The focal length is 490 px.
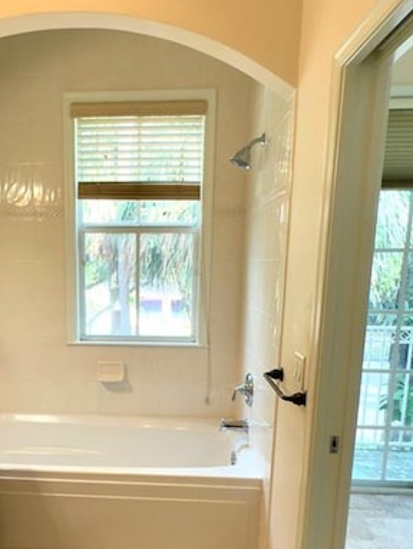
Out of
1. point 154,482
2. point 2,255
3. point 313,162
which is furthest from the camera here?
point 2,255

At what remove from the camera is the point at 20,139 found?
3105 mm

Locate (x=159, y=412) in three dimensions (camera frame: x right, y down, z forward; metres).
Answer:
(-0.32, 0.95, 3.19)

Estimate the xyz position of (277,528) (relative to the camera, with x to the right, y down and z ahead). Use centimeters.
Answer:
(28, 104, 190)

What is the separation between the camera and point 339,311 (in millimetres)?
1537

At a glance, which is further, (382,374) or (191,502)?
(382,374)

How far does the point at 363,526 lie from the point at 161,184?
236 centimetres

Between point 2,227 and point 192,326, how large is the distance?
1415 mm

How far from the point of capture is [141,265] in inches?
127

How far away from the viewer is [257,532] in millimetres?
2199

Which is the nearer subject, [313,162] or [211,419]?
[313,162]

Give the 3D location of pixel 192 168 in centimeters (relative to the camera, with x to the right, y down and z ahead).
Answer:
(-12, -63, 324)

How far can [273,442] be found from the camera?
81.5 inches

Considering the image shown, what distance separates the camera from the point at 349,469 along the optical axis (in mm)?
1534

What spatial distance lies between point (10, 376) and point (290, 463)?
2123 millimetres

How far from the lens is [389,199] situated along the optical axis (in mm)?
3206

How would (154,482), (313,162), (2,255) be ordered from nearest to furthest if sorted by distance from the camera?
(313,162) → (154,482) → (2,255)

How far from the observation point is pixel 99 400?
3.16m

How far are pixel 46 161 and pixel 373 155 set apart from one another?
7.28ft

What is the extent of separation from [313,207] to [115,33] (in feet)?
7.00

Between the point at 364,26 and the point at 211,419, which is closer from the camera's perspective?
the point at 364,26

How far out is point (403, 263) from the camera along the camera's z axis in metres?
3.22

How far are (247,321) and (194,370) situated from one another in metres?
0.50
